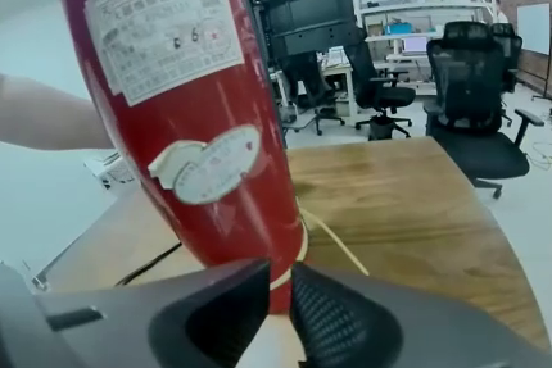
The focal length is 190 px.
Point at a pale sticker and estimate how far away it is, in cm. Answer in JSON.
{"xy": [198, 172], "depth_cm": 10.4}
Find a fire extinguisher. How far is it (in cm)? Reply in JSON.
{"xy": [155, 8], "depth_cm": 6.5}
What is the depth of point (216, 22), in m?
0.09
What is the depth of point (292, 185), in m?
0.18
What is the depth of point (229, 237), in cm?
13.4
